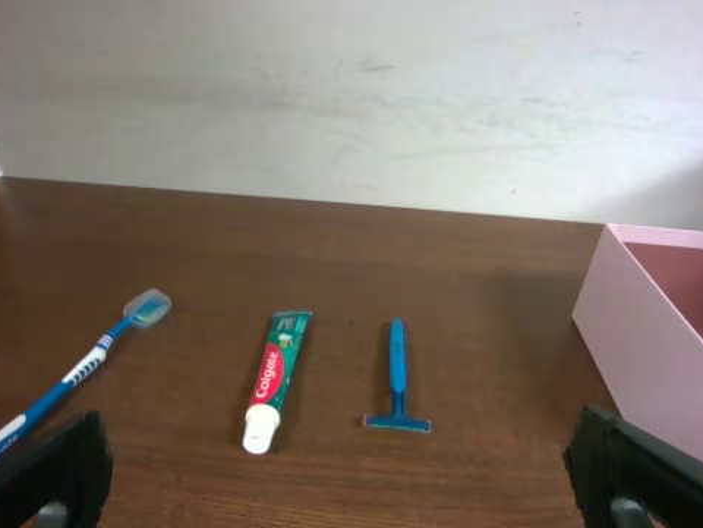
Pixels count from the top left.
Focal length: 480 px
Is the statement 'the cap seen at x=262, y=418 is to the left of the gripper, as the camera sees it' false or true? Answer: True.
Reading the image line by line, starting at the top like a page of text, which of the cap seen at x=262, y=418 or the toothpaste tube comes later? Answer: The cap.
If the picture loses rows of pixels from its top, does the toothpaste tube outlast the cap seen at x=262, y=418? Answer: No.
